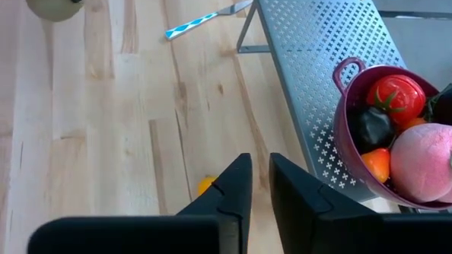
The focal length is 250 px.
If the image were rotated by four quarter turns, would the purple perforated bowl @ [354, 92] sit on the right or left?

right

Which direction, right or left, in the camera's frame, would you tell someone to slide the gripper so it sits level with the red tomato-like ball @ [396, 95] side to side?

right

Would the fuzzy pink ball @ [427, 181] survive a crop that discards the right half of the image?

no

